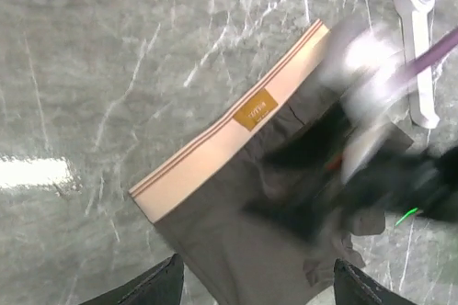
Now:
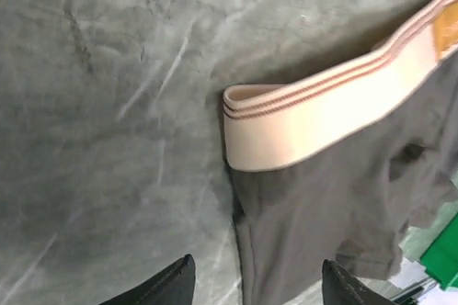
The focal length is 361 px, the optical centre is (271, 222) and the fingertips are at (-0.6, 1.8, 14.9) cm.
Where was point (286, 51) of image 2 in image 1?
[155, 164]
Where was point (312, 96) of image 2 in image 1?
[165, 172]
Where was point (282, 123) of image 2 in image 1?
[157, 189]
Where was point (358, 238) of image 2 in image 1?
[310, 255]
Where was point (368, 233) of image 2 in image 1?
[314, 248]
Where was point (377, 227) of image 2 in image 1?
[315, 239]
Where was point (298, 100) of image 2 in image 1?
[159, 176]
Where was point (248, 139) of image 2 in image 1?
[146, 203]
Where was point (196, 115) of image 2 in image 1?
[122, 204]
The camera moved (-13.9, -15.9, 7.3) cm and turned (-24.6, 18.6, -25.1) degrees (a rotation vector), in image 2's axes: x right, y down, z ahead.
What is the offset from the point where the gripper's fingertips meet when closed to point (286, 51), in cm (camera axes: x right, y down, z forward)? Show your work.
Match in image 1: (155, 164)
Lens distortion: small
With the camera's turn undone = (155, 164) rotated by (24.6, -18.6, 25.1) degrees = (55, -150)
Disparity in x = 55 - 286 = -231 px
Pixels from centre = 55 - 271 = -216 px
Depth = (focal length * move right - pixels from centre * move ahead) / disparity = (361 * (-13.9) - (-216) * 7.3) / (-231) = (-5017.9 - (-1576.8)) / (-231) = -3441.1 / (-231) = 14.9 cm
Right of the camera = (x - centre x) * depth / focal length = (286 - 271) * 14.9 / 361 = 0.6 cm
Down from the camera = (y - centre y) * depth / focal length = (51 - 222) * 14.9 / 361 = -7.1 cm
Offset = (right, down, depth) - fingertips = (0.6, -7.1, 14.9) - (-0.6, 1.8, 14.9) = (1.2, -8.9, 0.0) cm
Is that point where the fingertips would close? no
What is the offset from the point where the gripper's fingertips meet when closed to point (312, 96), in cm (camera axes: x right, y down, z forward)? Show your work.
Match in image 1: (165, 172)
Lens distortion: small
With the camera's turn undone = (165, 172) rotated by (24.6, -18.6, 25.1) degrees = (67, -126)
Disparity in x = 67 - 312 = -245 px
Pixels from centre = 67 - 271 = -204 px
Depth = (focal length * move right - pixels from centre * move ahead) / disparity = (361 * (-13.9) - (-204) * 7.3) / (-245) = (-5017.9 - (-1489.2)) / (-245) = -3528.7 / (-245) = 14.4 cm
Right of the camera = (x - centre x) * depth / focal length = (312 - 271) * 14.4 / 361 = 1.6 cm
Down from the camera = (y - centre y) * depth / focal length = (96 - 222) * 14.4 / 361 = -5.0 cm
Offset = (right, down, depth) - fingertips = (1.6, -5.0, 14.4) - (-0.6, 1.8, 14.9) = (2.2, -6.8, -0.5) cm
Is that point where the fingertips would close? no
